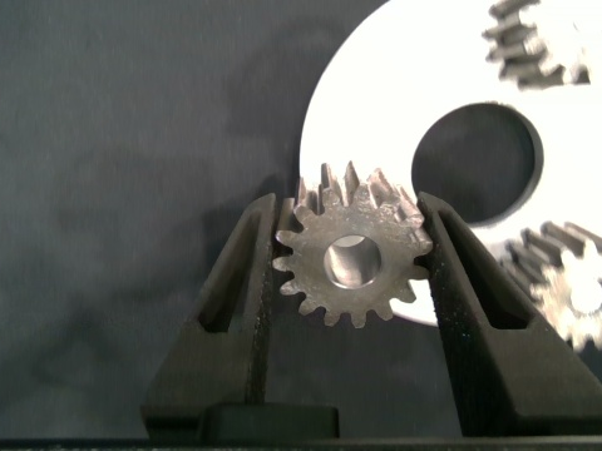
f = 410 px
Point (593, 412) has a depth from the camera of 0.061 m.
Checking point (299, 88) against point (534, 50), the one with less depth is point (534, 50).
Point (370, 178) appears at a camera distance of 0.106 m.
The estimated depth of point (422, 353) from the camera is 0.187 m.
The z-distance from the camera to point (572, 102) is 0.146 m.
Point (8, 256) is at a depth of 0.189 m.
